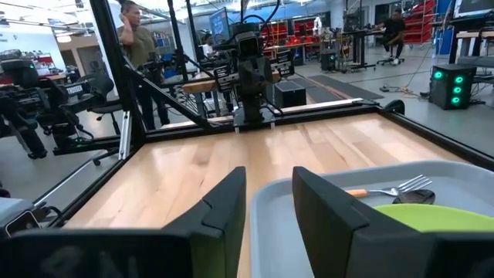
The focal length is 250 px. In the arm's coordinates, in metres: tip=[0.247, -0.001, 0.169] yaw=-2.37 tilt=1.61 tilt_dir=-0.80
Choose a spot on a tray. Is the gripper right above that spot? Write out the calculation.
Tray: pixel (461, 181)
Going straight down, the gripper lands: below the picture
Error right in the picture ≈ 0.290 m
Error up in the picture ≈ 0.237 m
Picture right, in the arm's axes = (cos(yaw), sin(yaw)) = (cos(-2.37), sin(-2.37)) = (-0.717, -0.697)
Picture up, in the arm's axes = (-sin(yaw), cos(yaw)) = (0.697, -0.717)
Move = error right × picture right + error up × picture up = 0.290 × (-0.717, -0.697) + 0.237 × (0.697, -0.717) = (-0.043, -0.372) m
Goal = tip + move = (0.247, -0.001) + (-0.043, -0.372) = (0.204, -0.373) m
Distance to move = √((-0.043)² + (-0.372)²) = 0.374 m
Lined up (within 0.02 m)? 0.374 ≥ 0.02, so no
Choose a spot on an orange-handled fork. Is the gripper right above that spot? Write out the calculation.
Orange-handled fork: pixel (419, 181)
Going straight down, the gripper lands: below the picture
Error right in the picture ≈ 0.240 m
Error up in the picture ≈ 0.254 m
Picture right, in the arm's axes = (cos(yaw), sin(yaw)) = (cos(-2.37), sin(-2.37)) = (-0.717, -0.697)
Picture up, in the arm's axes = (-sin(yaw), cos(yaw)) = (0.697, -0.717)
Move = error right × picture right + error up × picture up = 0.240 × (-0.717, -0.697) + 0.254 × (0.697, -0.717) = (0.005, -0.349) m
Goal = tip + move = (0.247, -0.001) + (0.005, -0.349) = (0.252, -0.350) m
Distance to move = √(0.005² + (-0.349)²) = 0.349 m
Lined up (within 0.02 m)? 0.349 ≥ 0.02, so no
